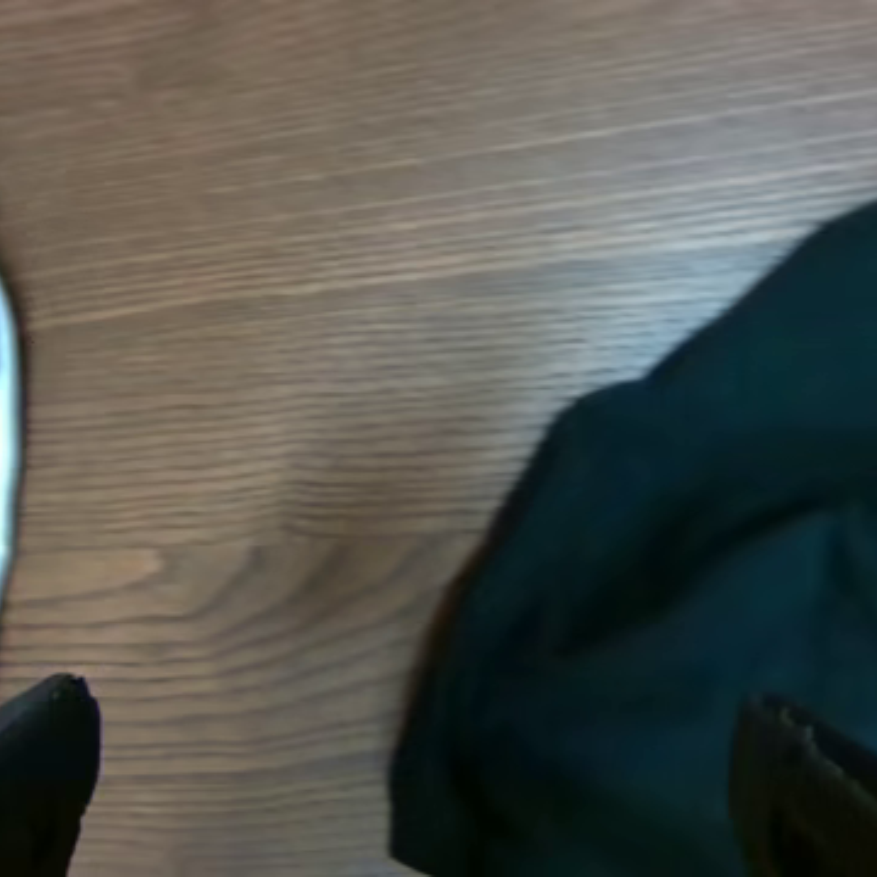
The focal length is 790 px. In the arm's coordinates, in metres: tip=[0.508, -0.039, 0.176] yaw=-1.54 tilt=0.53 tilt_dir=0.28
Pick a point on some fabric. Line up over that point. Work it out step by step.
Fabric: at (858, 520)
Spot straight below the gripper: (490, 572)
Error right in the image: about 0.115 m
Error up in the image: about 0.018 m
Image right, in the arm's axes = (cos(yaw), sin(yaw)) = (cos(-1.54), sin(-1.54)) = (0.031, -1.000)
Image up, in the arm's axes = (-sin(yaw), cos(yaw)) = (1.000, 0.031)
Move = error right * image right + error up * image up = 0.115 * (0.031, -1.000) + 0.018 * (1.000, 0.031) = (0.022, -0.114) m
New position = tip + move = (0.508, -0.039) + (0.022, -0.114) = (0.530, -0.153) m
Distance to move = sqrt(0.022^2 + (-0.114)^2) = 0.116 m
Already lined up (within 0.02 m)? 0.116 >= 0.02, so no
